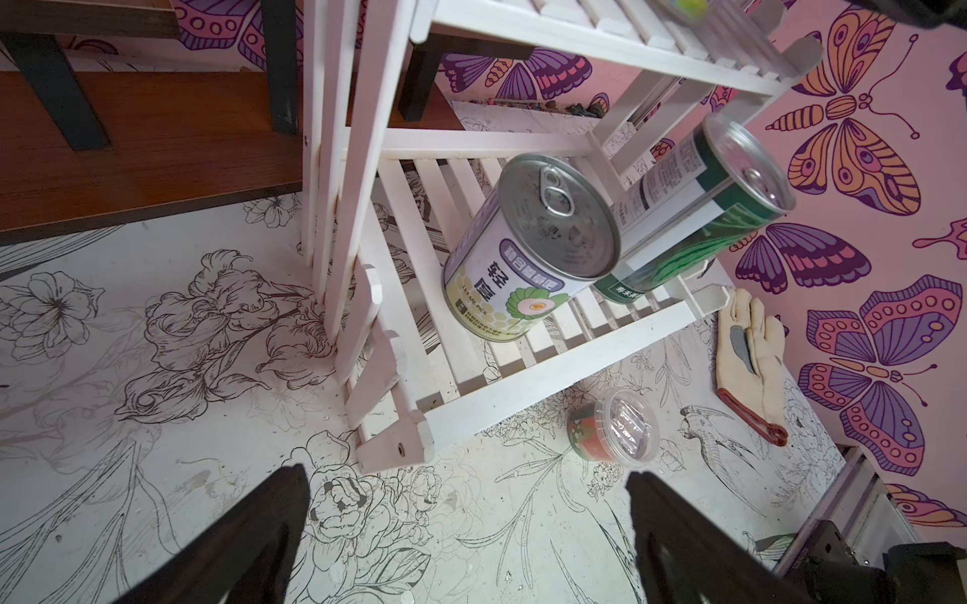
Centering the tool tip on the green can near (716, 190) calls for a sideways translation of 146 mm to the right.
Only counting the approach direction, the green can near (716, 190) is forward of the fingertip plane by 140 mm.
The separation between the fingertips and the pale can near (542, 240) measures 108 mm.
To bring the jaws onto the green can near (716, 190) vertically in the wrist view, the gripper should travel 50 mm up.
